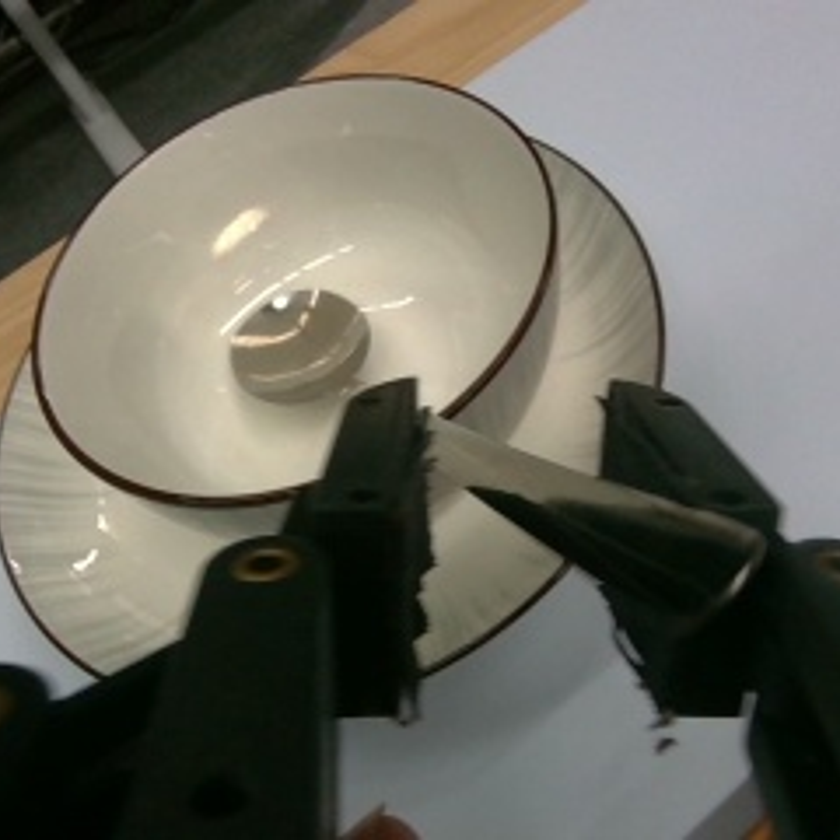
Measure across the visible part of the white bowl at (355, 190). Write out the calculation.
Actual size ≈ 11.1 cm
Opposite edges: (33, 361), (549, 220)
Size in the image = √((549 − 33)² + (361 − 220)²) = 535 px
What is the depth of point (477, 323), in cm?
18.5
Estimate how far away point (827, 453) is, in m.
0.182
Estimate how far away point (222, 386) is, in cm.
19.4
